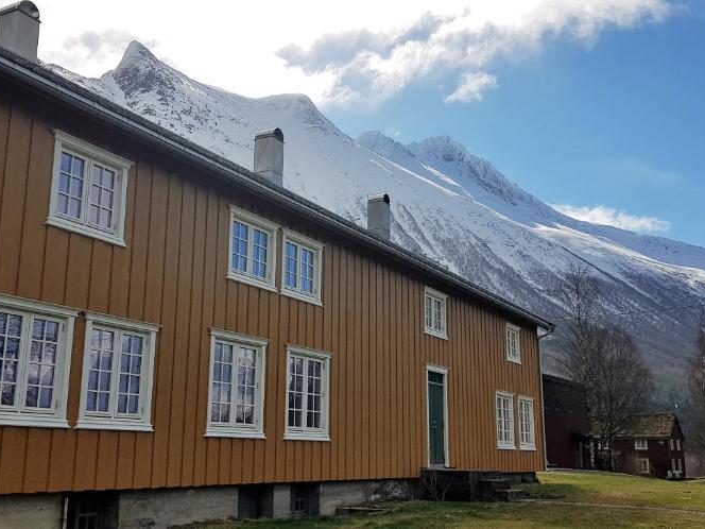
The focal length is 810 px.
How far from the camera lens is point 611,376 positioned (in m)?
54.8

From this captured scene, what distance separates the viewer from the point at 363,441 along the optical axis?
17342 mm

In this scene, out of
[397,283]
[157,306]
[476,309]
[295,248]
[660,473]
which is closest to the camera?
[157,306]

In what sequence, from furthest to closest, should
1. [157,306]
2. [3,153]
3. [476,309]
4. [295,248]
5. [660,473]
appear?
[660,473]
[476,309]
[295,248]
[157,306]
[3,153]

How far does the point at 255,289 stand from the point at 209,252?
1.34m

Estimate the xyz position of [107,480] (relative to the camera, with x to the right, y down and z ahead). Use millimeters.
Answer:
(-3329, 2940, 11086)

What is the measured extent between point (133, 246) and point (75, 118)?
78.4 inches

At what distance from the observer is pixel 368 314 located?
1814 cm

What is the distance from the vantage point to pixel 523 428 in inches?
1028

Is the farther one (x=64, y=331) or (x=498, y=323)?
(x=498, y=323)

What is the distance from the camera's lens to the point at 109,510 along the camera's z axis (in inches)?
449

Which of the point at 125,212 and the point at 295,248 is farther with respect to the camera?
the point at 295,248

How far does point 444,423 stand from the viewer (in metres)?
21.0

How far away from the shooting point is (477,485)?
1812 cm

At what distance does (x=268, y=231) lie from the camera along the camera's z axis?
15.1 metres

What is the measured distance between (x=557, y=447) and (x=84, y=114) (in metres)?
41.4

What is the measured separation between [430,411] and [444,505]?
12.0ft

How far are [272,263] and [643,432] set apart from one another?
6075 cm

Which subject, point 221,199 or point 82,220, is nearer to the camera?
point 82,220

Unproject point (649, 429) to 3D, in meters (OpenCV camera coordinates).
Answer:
(25.02, 13.92, 68.27)

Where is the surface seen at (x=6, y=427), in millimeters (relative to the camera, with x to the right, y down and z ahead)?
(-4170, 1967, 9843)

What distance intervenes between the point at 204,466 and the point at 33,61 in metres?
6.92

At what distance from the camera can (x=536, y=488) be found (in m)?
22.3
